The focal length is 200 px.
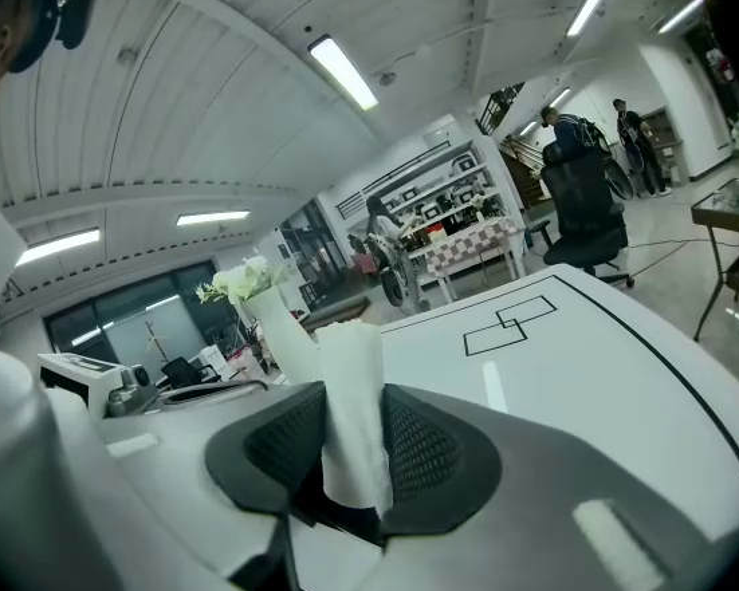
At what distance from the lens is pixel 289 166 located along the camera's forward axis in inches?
112.04

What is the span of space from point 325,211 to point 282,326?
525.3cm

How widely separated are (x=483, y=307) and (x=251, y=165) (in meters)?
3.284

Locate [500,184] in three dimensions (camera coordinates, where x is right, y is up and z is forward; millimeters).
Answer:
(2109, 1742, 2674)

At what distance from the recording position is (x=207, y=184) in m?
2.088

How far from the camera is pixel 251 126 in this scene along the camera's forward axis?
1.642 meters

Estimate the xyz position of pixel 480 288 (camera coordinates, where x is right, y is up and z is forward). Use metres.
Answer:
(1.369, 0.076, 2.336)

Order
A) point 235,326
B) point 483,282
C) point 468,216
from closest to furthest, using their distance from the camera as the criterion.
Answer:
point 483,282, point 468,216, point 235,326

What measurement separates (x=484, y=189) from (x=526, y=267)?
146.8cm

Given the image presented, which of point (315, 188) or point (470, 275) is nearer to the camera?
point (470, 275)

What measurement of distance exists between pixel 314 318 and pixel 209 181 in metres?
3.364

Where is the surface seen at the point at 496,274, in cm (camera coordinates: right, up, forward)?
(168.6, 27.4, 244.7)

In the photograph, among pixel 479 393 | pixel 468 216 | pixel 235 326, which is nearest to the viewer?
pixel 479 393

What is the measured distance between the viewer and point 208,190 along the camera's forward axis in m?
2.122

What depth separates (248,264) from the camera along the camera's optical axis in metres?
0.326

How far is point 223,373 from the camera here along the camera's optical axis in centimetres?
296.4

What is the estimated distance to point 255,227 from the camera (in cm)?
435.2

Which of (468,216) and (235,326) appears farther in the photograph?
(235,326)

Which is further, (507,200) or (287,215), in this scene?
(287,215)

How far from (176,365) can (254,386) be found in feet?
12.190

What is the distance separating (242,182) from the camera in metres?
2.563

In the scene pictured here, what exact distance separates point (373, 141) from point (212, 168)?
8.865 feet

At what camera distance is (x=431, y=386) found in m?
0.283
